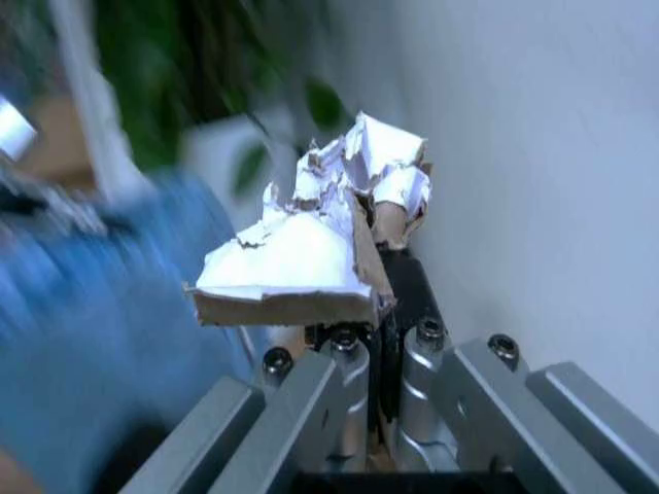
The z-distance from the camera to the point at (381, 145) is 147 millimetres.
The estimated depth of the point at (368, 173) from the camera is 141 millimetres.
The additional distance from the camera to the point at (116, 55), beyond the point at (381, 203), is 432 millimetres.
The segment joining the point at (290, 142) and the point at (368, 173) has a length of 590 millimetres.
